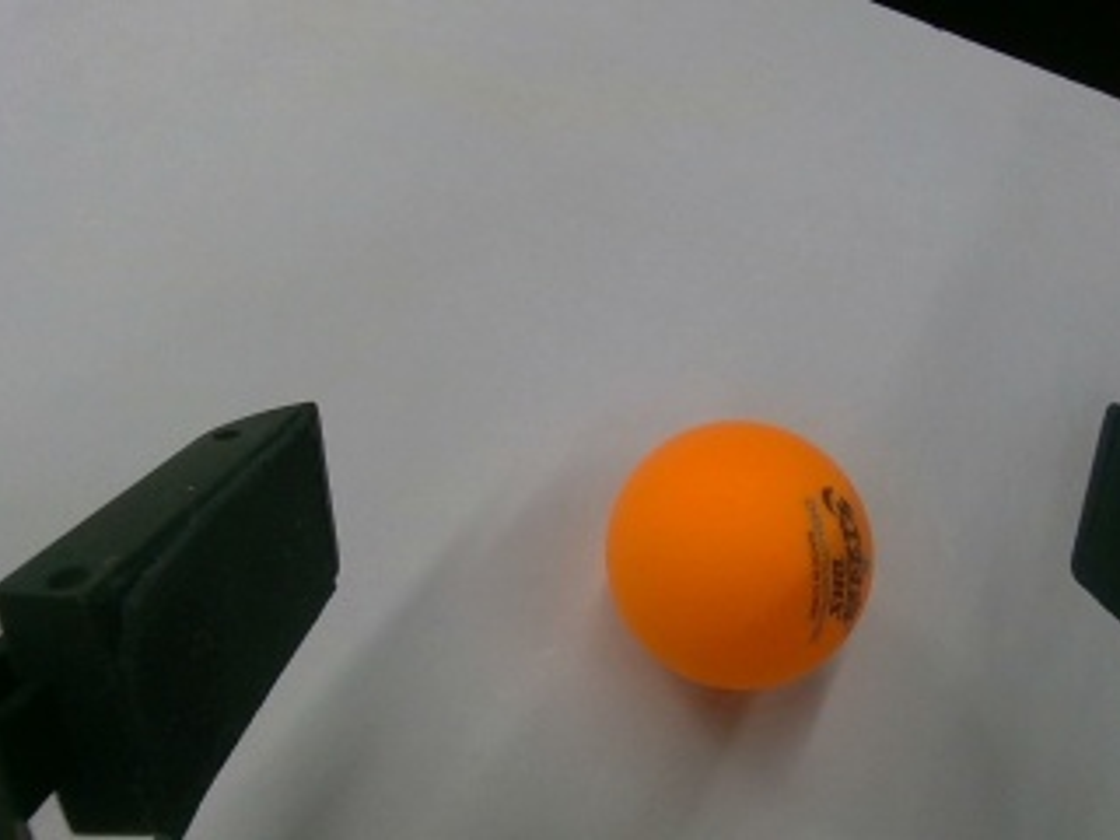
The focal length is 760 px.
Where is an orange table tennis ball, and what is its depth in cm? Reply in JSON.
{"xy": [740, 533], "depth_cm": 10.1}
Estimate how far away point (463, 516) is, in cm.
13.6
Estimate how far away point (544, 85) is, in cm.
21.4
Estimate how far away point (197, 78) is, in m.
0.195
